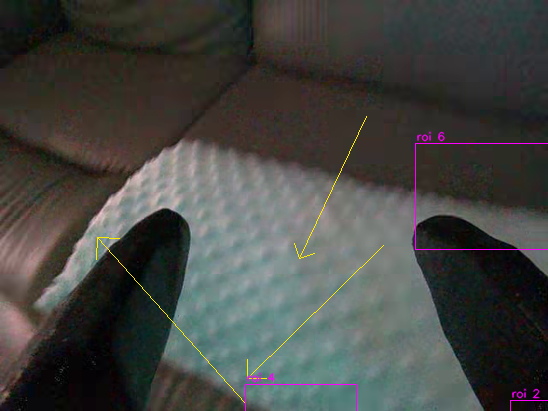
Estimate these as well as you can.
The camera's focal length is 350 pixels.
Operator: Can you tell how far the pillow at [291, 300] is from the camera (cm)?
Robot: 21.9 centimetres
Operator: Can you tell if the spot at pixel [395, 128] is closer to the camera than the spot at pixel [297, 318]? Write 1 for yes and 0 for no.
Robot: 0
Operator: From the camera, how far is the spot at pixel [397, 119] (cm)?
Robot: 40.8 centimetres
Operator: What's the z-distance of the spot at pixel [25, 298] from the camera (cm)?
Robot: 41.7 centimetres
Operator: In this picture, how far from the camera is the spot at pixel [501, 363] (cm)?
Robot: 6.9 centimetres
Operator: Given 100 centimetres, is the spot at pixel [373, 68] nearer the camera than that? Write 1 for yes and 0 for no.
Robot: 1
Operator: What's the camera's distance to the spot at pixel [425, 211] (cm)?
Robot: 24.0 centimetres
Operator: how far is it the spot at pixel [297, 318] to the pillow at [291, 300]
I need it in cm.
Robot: 1.2 centimetres
